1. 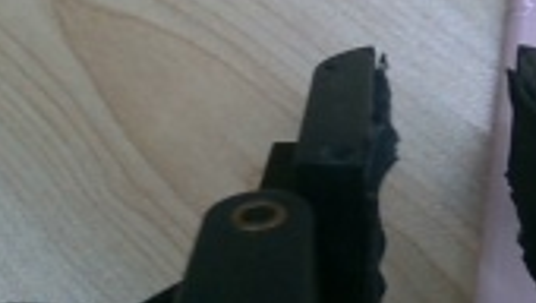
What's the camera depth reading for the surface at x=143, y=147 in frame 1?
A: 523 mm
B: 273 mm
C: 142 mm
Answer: C
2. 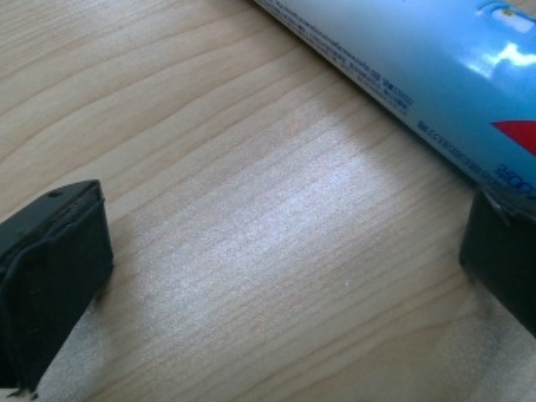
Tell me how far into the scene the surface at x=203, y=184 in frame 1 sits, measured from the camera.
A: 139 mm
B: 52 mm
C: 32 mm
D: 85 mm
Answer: A
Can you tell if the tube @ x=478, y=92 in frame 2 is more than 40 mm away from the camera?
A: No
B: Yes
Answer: B
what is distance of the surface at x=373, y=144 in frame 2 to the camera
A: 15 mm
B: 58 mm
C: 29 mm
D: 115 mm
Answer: D
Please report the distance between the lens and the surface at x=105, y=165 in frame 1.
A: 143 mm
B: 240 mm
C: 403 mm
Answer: A
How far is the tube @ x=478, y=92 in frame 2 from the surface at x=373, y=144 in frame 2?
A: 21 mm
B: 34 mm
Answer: B
